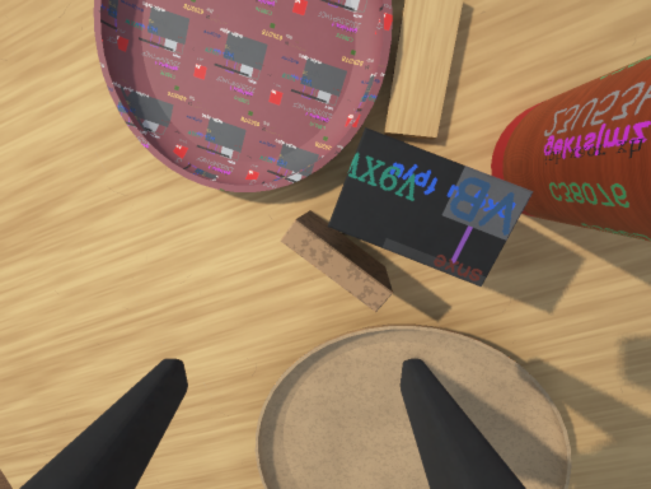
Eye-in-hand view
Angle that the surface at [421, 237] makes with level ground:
0°
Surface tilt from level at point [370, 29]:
31°
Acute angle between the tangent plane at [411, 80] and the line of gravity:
90°
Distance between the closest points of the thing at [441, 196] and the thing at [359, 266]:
0.013 meters
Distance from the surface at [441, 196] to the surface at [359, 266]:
0.058 meters
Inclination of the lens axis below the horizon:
76°
